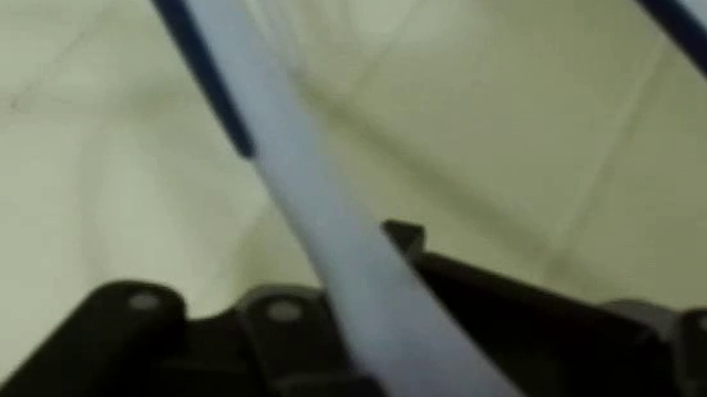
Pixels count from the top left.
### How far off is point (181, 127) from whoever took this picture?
About 0.304 metres.

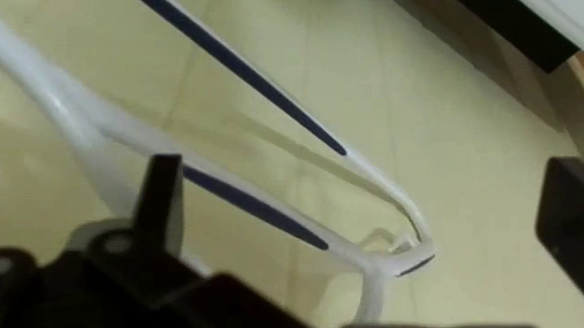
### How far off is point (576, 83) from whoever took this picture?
About 0.906 metres.

